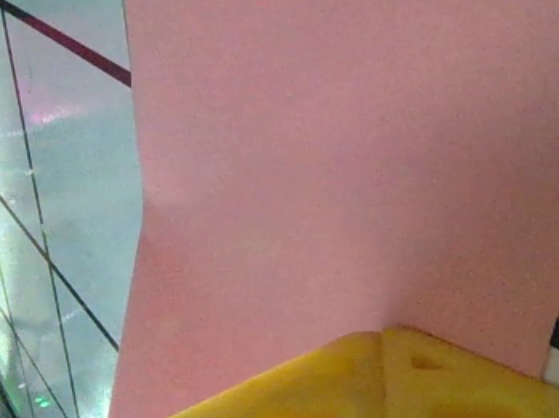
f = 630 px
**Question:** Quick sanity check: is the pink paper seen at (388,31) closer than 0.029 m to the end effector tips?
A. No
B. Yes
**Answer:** A

